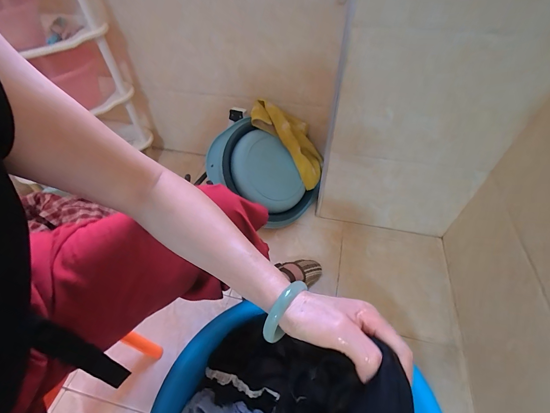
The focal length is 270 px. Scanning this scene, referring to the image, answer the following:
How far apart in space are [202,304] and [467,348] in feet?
2.220

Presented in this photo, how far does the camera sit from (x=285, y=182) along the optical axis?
0.905m

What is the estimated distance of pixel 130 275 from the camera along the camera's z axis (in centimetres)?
36.8

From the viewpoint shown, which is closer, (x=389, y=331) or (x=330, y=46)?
(x=389, y=331)

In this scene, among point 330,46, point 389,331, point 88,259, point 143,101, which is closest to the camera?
point 389,331

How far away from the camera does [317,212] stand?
964mm

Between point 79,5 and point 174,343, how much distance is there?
97.5 centimetres

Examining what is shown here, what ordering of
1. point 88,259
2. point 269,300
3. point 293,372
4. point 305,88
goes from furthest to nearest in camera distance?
point 305,88, point 293,372, point 88,259, point 269,300

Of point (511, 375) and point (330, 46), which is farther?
point (330, 46)

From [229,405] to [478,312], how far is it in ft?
1.929

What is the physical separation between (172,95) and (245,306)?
824 millimetres

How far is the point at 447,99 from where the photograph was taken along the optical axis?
0.595 meters

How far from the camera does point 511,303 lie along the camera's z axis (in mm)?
547

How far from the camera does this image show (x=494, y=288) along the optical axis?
0.591 m

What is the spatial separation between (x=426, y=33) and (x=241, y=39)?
0.549 metres

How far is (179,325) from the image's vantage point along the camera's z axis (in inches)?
28.99

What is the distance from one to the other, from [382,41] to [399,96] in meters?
0.142

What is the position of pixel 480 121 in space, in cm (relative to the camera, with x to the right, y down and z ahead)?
(46.8, -19.4, 62.3)

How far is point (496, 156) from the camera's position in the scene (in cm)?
68.6

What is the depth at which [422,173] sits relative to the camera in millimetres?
759

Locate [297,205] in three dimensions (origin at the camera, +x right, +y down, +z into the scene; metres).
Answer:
(0.077, -0.002, 0.926)

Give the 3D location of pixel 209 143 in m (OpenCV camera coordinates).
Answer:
(-0.265, -0.255, 1.104)

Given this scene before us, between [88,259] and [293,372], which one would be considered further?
[293,372]
